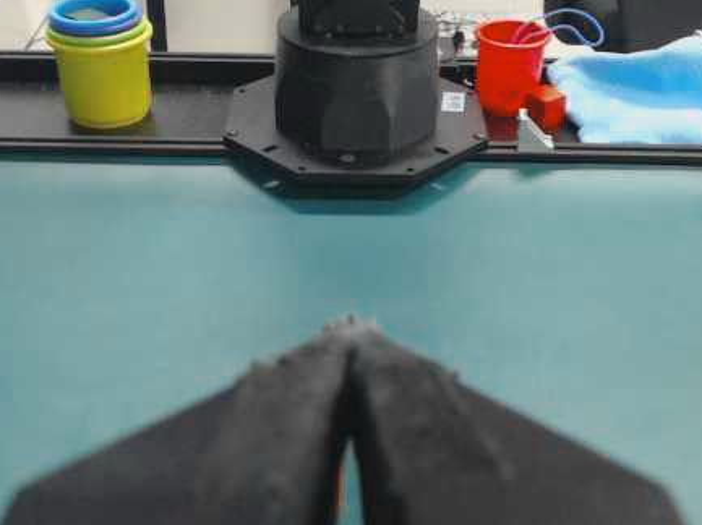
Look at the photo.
> What's the red cup at (513, 65)'s width? Use a full sentence.
The red cup at (513, 65) has a width of 5.8 cm.
> How far is the blue cloth at (650, 93) from me, looking through this camera? Use a full sentence.
The blue cloth at (650, 93) appears at a camera distance of 98.3 cm.
